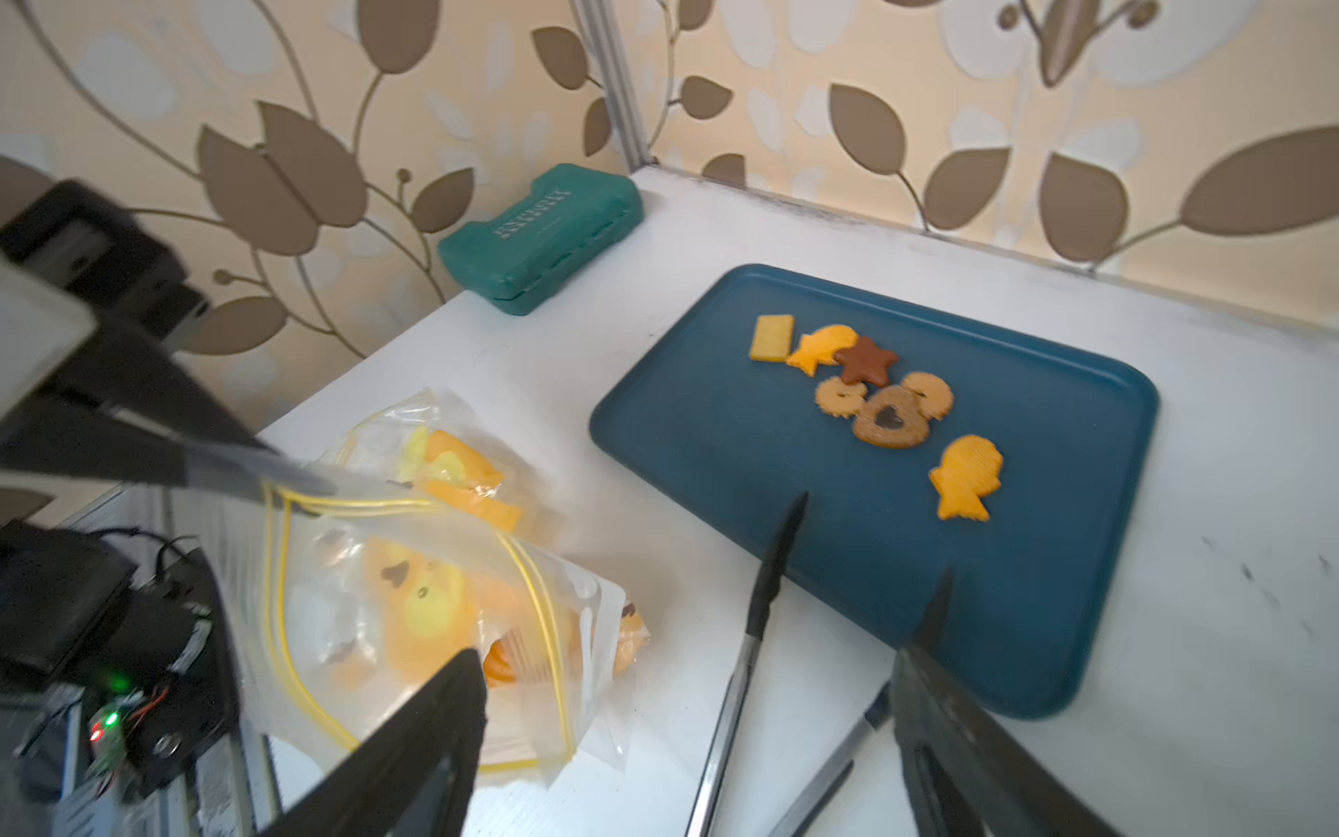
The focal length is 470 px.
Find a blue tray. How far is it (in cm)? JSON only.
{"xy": [713, 423], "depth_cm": 41.0}
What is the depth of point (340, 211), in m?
0.569
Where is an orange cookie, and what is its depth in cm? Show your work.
Pixel: (927, 385)
Endpoints: (914, 372), (946, 415)
Apparent size = √((946 − 914)² + (415 − 372)²) = 54 px
Physical size ≈ 4.1 cm
Distance = focal length × physical size / apparent size = 470 × 4.1 / 54 = 35.7 cm
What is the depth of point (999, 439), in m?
0.341
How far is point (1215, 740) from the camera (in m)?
0.225
